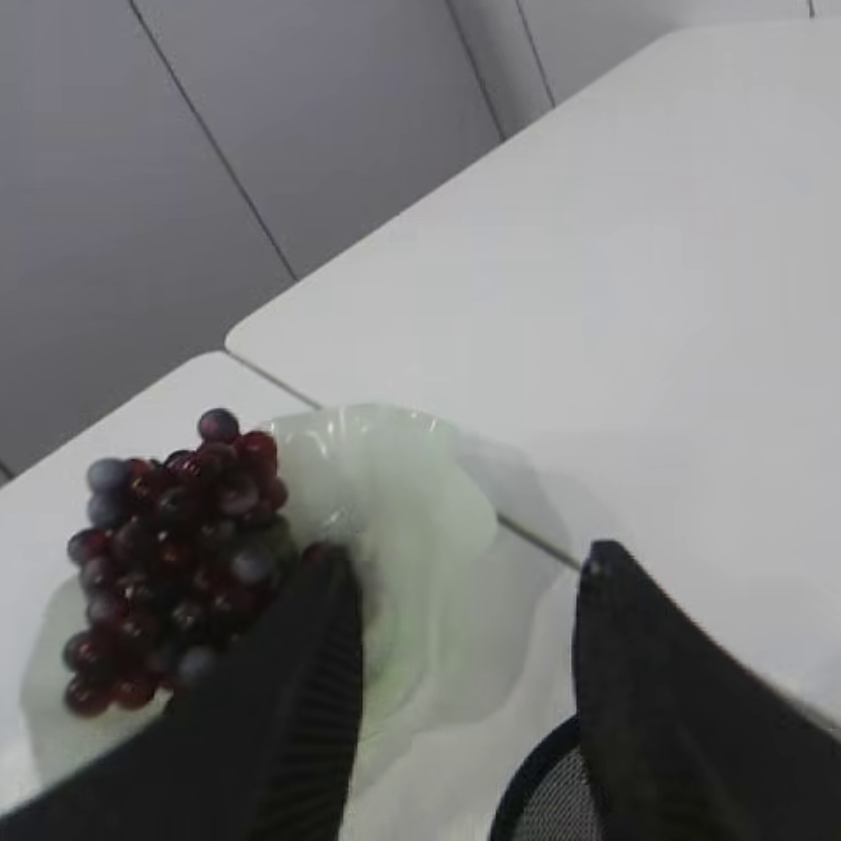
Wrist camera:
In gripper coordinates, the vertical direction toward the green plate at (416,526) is down.
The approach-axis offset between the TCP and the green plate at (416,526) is 24.8 cm.
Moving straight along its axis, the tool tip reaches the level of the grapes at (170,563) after 20.2 cm.
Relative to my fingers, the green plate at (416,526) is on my left.
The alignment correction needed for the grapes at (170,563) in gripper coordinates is 11.9 cm left and 14.4 cm down.
